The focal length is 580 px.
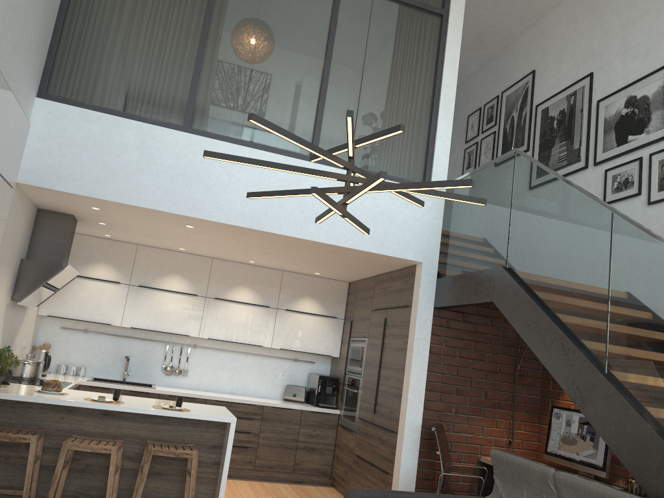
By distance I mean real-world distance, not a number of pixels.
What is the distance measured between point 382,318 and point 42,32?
395 cm

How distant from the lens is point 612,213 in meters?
3.40

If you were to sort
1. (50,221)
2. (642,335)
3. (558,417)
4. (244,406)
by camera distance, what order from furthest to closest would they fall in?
(244,406)
(50,221)
(558,417)
(642,335)

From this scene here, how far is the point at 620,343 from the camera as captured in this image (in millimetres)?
3155

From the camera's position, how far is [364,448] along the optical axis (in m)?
5.80

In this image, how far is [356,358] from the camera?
23.7 feet

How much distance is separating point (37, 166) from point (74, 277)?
5.47ft

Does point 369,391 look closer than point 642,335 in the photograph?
No

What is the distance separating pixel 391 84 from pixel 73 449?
162 inches

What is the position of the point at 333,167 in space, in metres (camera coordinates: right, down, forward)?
(0.01, -0.73, 5.18)

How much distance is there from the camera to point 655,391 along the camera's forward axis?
2885mm

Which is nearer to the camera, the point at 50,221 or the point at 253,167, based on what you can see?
the point at 253,167

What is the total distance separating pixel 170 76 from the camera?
491 cm

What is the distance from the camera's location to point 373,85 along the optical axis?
18.0ft

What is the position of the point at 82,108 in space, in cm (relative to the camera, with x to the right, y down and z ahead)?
(-200, -113, 461)

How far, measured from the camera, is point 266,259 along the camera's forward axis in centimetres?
641

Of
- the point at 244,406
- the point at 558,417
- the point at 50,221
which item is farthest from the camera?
the point at 244,406

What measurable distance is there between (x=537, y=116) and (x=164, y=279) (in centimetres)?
458

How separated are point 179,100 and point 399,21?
91.4 inches

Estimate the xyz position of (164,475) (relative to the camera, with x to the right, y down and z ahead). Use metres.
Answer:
(-1.34, 1.82, 4.61)

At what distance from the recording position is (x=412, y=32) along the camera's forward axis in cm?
568

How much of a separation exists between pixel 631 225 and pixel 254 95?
3260 millimetres

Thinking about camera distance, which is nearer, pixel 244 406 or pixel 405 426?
pixel 405 426
